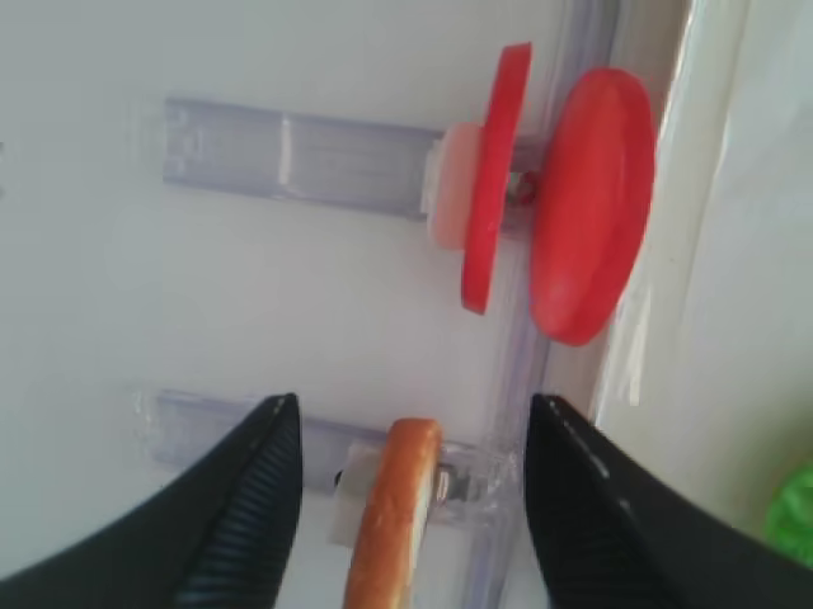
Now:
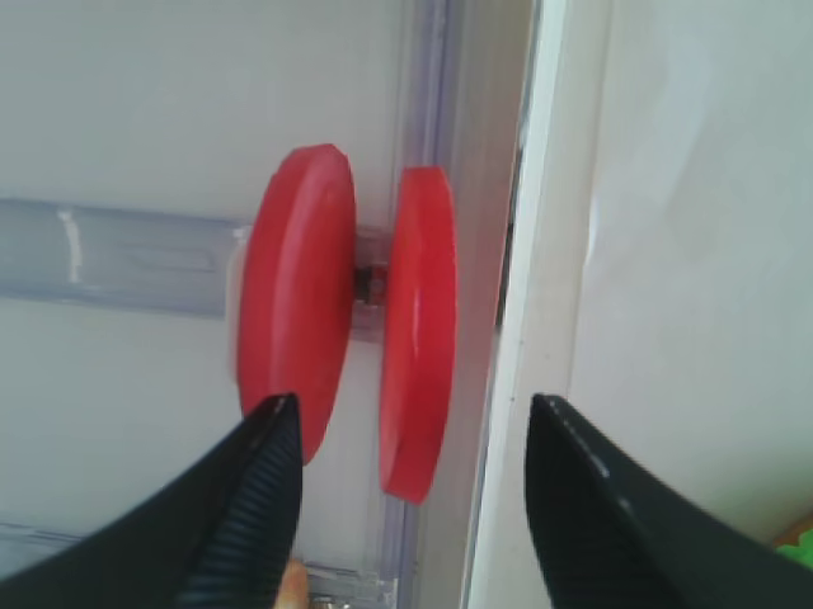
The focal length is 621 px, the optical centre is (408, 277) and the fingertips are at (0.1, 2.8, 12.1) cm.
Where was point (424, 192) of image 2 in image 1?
[623, 94]
